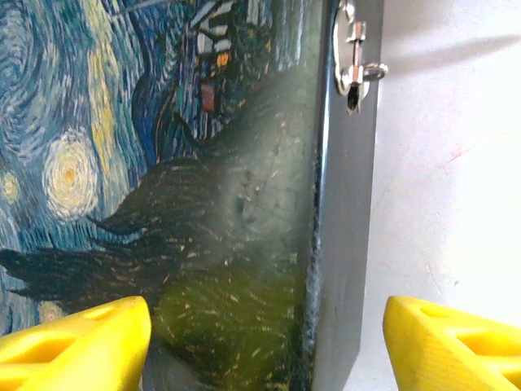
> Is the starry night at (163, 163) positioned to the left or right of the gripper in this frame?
For the starry night at (163, 163), it's left.
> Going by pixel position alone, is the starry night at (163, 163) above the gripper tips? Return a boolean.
True.
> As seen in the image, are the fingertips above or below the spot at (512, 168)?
In the image, the fingertips are below the spot at (512, 168).
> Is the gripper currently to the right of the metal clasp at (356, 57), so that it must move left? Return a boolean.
False
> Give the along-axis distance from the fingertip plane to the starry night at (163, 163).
Still 0.3 inches.
